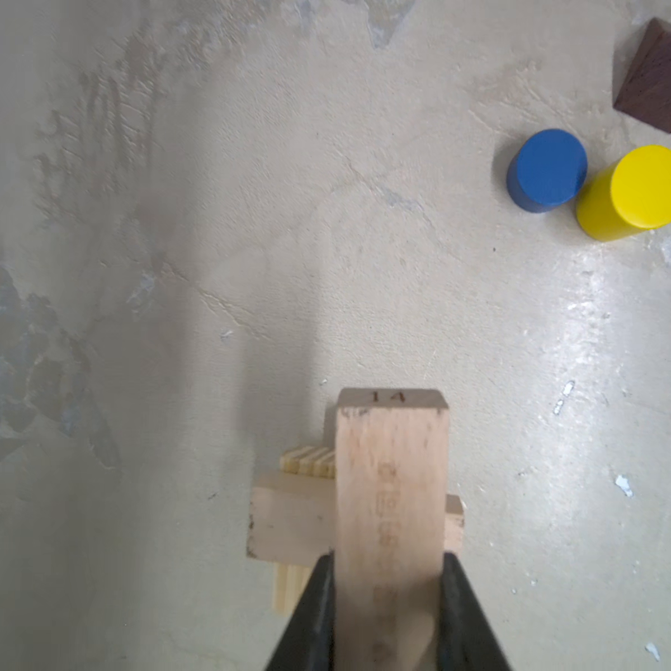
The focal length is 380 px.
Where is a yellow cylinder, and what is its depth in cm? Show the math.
Pixel: (634, 199)
Edge pixels: (612, 164), (655, 228)
Span in the image = √((655 - 612)² + (228 - 164)²) = 77 px
True span ≈ 2.9 cm
Depth = focal length · true span / span in the image = 380 · 2.9 / 77 = 14.3 cm
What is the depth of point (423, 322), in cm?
18.3
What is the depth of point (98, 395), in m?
0.194
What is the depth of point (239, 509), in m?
0.193
